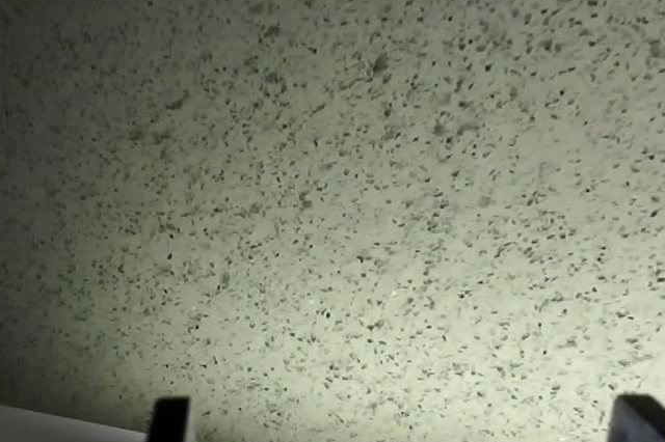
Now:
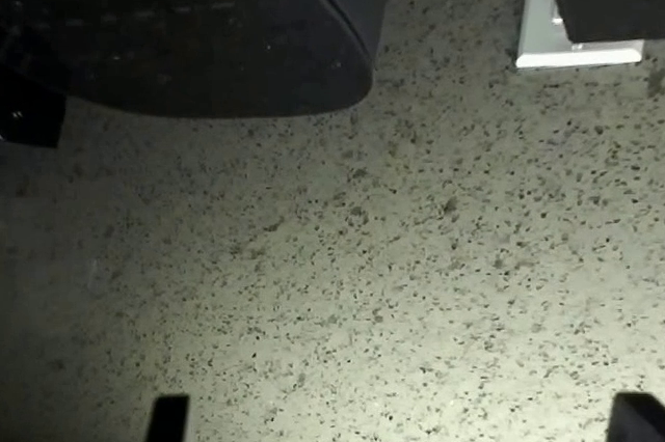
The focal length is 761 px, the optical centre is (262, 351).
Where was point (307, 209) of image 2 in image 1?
[214, 79]
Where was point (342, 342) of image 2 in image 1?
[267, 234]
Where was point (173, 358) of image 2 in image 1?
[77, 267]
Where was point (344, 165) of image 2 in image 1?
[253, 22]
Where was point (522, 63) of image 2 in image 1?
out of view
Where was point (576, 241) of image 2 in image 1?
[526, 96]
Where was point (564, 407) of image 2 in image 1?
[518, 288]
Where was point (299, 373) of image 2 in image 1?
[222, 272]
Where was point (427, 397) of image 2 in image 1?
[367, 289]
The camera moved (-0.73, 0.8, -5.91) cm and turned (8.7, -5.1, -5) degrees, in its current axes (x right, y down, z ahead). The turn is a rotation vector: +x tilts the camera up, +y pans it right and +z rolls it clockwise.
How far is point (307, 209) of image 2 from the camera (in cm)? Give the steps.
Same point in image 1: (214, 79)
Lens distortion: small
Without the rotation = (214, 79) rotated by (-8.7, 5.1, 5) degrees = (300, 203)
Shift in x = 300 − 307 = -7 px, too small to triangulate
Depth by eye ≈ 53.0 cm
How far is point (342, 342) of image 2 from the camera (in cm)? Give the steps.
Same point in image 1: (267, 234)
Lens distortion: small
Without the rotation = (267, 234) rotated by (-8.7, 5.1, 5) degrees = (340, 354)
Shift in y = 354 − 342 = 12 px
Pixels from centre = 354 − 351 = 3 px
Depth = (focal length × move down − pixels from centre × move ahead) / shift = (761 × 0.8 − 3 × (-5.91)) / 12 = (608.8 − (-17.73)) / 12 = 626.53 / 12 = 52.2 cm
